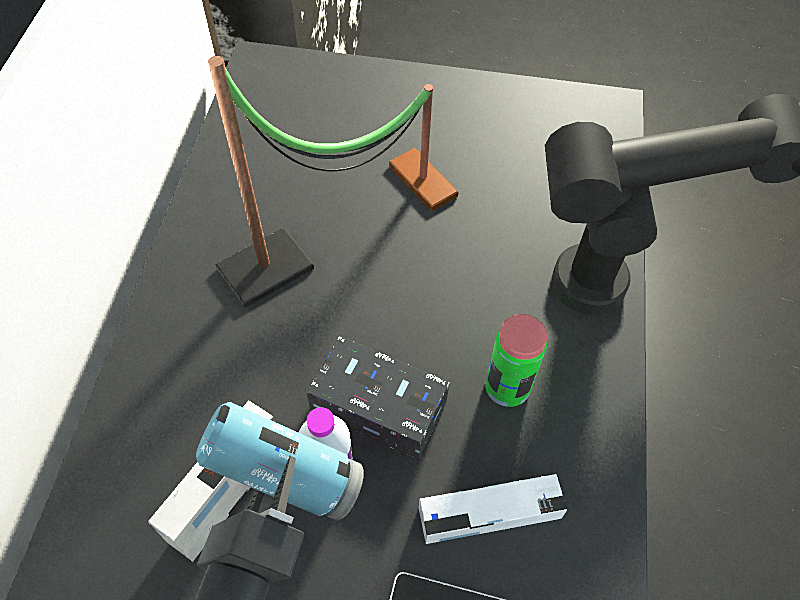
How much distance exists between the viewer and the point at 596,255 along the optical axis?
1.036m

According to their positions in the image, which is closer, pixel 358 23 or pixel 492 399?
pixel 492 399

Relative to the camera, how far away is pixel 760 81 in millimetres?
2344

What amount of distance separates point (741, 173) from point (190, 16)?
155.7 cm

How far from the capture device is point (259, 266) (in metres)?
1.138

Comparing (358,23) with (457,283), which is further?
(358,23)

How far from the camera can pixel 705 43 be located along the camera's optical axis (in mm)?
2433

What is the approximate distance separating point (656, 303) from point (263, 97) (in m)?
1.110

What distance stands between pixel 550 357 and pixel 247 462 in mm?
522

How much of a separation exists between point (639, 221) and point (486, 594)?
48.6 centimetres

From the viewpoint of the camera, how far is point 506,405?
1.031 m

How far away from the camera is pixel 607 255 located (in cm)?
100.4

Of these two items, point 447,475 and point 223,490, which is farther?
point 447,475

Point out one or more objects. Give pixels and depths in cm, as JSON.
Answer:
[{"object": "jar", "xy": [266, 458], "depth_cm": 70.5}]

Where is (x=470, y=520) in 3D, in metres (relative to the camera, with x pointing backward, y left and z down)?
(-0.919, -0.085, 0.265)

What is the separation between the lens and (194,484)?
2.875ft

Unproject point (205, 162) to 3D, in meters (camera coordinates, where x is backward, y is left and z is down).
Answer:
(-1.264, 0.321, -0.227)

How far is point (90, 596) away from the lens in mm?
904
